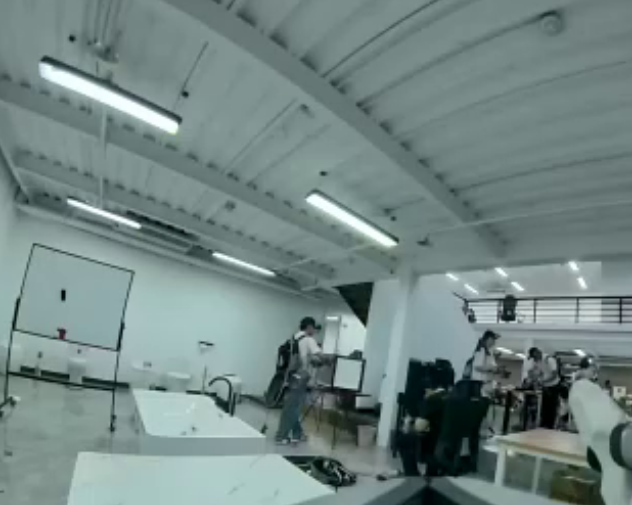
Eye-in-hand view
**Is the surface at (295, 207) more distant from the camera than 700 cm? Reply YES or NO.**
NO.

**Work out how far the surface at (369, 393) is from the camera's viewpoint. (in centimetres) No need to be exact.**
Approximately 451 cm.

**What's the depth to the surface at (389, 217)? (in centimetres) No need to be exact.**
Approximately 372 cm.

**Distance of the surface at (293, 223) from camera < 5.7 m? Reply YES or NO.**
YES.

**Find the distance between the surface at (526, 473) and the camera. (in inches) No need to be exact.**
Approximately 93 in.

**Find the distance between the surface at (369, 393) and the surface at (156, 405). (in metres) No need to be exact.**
Approximately 3.09 m.

